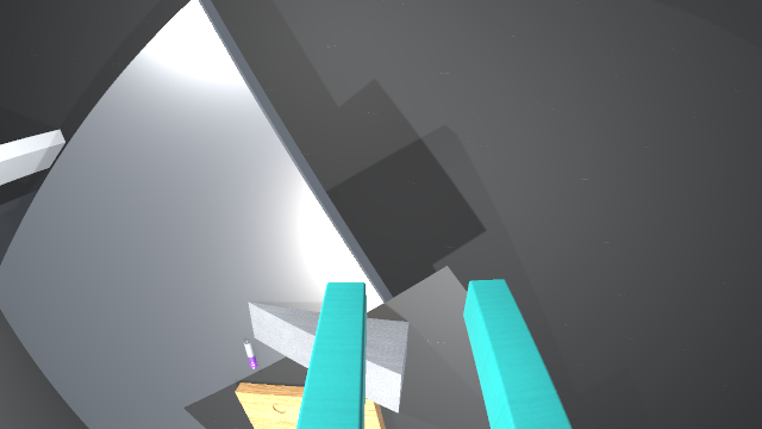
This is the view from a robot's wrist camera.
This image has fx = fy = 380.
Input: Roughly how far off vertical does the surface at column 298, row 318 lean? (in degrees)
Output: 0°.
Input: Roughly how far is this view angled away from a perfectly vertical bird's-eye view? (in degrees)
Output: 21°.
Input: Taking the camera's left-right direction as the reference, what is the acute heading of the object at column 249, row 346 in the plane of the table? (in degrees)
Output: 88°.
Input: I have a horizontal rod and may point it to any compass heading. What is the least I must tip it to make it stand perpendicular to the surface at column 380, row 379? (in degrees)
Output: 66°.
